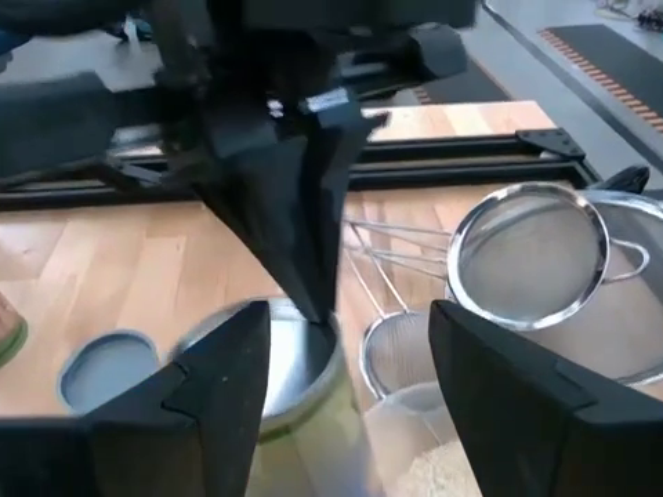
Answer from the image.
farther target (point (478, 145), point (281, 356)): Point (478, 145)
farther target (point (365, 159), point (445, 376)): Point (365, 159)
farther target (point (44, 298), point (311, 163)): Point (44, 298)
range point (445, 376) to point (281, 356): 8.1 centimeters
